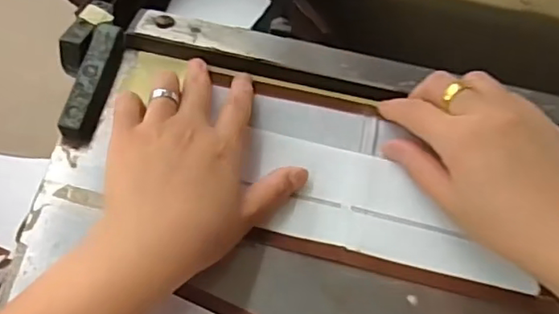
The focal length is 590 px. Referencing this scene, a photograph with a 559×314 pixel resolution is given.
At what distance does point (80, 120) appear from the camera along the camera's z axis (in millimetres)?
343

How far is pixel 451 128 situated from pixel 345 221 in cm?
7.8

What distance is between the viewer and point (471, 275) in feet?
1.148

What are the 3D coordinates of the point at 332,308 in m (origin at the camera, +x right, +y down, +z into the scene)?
(0.027, 0.083, 0.330)

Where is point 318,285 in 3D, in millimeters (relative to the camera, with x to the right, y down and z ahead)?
(20, 71, 334)

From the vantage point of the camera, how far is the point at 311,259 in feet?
1.114

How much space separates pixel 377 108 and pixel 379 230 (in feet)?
0.261

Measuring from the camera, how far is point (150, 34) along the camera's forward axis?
1.227 feet

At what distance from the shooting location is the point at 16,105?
49.6 cm

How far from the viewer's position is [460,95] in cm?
33.3

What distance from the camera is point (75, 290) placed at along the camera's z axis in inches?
9.86

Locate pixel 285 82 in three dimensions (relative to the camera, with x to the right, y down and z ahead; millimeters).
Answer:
(1, -49, 388)

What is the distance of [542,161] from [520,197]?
0.066 feet

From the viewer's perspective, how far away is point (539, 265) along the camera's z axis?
304 millimetres

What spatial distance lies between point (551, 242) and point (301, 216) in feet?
0.406

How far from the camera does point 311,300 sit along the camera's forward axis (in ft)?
1.084
